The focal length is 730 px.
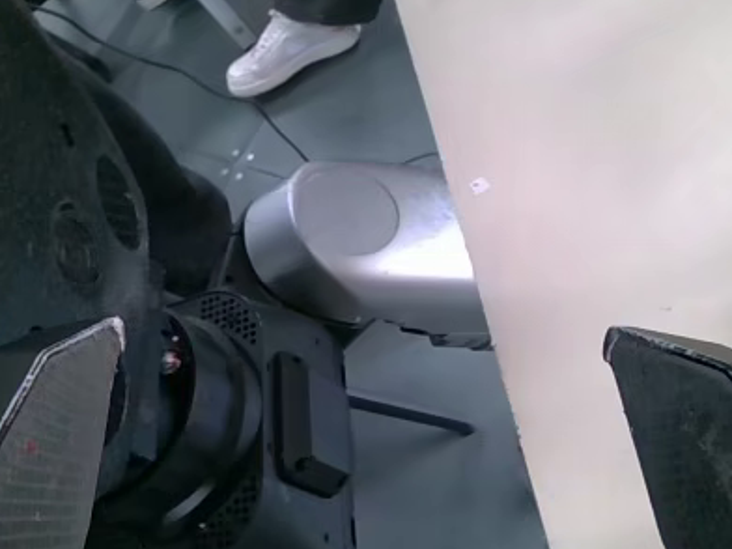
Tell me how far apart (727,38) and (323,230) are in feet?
0.740

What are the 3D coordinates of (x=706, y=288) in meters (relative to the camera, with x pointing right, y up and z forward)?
(0.074, -0.003, 0.164)

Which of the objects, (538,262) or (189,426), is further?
(189,426)

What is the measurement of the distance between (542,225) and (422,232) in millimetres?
224

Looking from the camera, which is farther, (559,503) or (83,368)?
(559,503)

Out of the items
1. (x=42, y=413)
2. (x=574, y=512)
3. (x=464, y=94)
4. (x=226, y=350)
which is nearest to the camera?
(x=42, y=413)

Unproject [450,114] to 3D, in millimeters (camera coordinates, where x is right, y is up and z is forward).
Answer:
(24, 47, 220)

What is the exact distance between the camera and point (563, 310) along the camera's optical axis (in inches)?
7.04

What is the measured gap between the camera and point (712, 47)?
0.186m

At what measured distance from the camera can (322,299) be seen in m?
0.385

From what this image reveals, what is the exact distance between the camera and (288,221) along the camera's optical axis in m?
0.376

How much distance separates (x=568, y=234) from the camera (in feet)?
0.611

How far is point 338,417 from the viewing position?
0.343 meters

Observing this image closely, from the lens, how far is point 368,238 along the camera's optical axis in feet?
1.287

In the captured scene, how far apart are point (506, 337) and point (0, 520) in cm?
13.8

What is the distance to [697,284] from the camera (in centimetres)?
16.5

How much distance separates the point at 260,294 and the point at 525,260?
8.68 inches

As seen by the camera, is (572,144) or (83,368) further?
(572,144)

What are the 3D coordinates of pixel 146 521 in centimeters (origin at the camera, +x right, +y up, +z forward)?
(-9.0, -10.1, 29.0)

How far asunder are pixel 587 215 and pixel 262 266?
0.746 feet

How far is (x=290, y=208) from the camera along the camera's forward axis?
37.8cm

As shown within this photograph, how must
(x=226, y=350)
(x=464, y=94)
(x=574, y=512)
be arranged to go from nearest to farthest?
(x=574, y=512) → (x=464, y=94) → (x=226, y=350)

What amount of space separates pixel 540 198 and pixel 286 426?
6.61 inches
